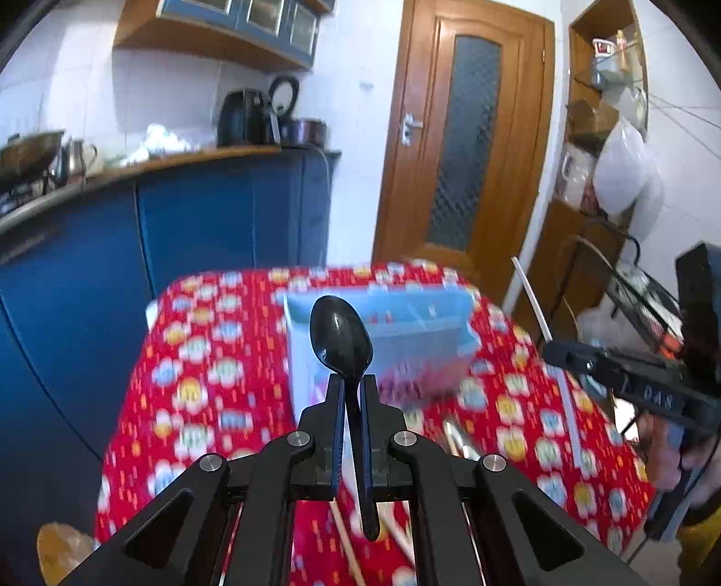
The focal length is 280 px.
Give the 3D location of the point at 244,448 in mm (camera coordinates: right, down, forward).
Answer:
(-101, 135, 208)

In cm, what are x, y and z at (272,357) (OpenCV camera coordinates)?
(-10.3, 7.5, 31.5)

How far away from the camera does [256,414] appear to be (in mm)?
257

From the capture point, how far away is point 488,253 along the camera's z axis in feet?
4.965

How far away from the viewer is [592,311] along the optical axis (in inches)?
21.57

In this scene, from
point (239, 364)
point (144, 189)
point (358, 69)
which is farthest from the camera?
point (358, 69)

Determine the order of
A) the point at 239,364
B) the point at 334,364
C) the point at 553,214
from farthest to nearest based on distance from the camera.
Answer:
1. the point at 553,214
2. the point at 239,364
3. the point at 334,364

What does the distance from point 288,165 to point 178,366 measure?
1001 millimetres

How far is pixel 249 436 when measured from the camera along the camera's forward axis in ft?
0.724

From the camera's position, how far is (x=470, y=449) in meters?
0.223

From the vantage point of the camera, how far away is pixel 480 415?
0.267 meters

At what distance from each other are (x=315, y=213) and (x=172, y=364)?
50.52 inches

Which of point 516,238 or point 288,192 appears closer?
point 288,192

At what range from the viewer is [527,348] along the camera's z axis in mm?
397

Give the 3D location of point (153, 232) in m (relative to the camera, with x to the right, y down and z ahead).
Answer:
(-0.490, -0.153, 0.540)

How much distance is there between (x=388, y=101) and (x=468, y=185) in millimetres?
628

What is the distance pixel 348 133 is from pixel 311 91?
36.6 cm

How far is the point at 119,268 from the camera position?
46.1 cm

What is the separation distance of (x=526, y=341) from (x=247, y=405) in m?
0.420

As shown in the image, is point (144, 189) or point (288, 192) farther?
point (288, 192)

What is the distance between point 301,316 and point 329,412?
0.166 meters

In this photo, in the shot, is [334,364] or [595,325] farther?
[595,325]

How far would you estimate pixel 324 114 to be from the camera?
1.406m
